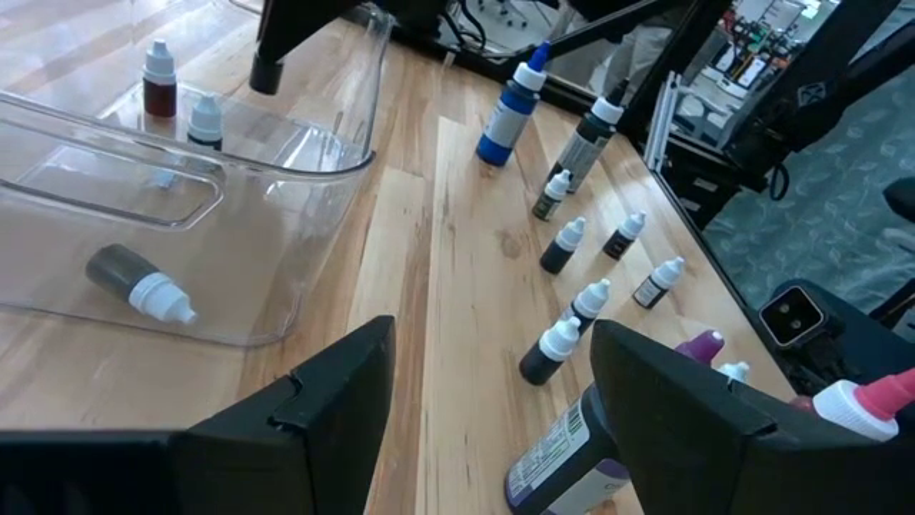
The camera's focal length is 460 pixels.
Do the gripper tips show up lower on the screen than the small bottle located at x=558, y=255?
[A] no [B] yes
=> B
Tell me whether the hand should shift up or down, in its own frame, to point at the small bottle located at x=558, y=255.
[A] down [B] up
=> A
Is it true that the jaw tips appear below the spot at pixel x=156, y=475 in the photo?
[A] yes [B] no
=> B
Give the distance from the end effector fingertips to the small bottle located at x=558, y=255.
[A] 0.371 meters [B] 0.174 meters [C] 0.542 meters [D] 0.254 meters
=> D
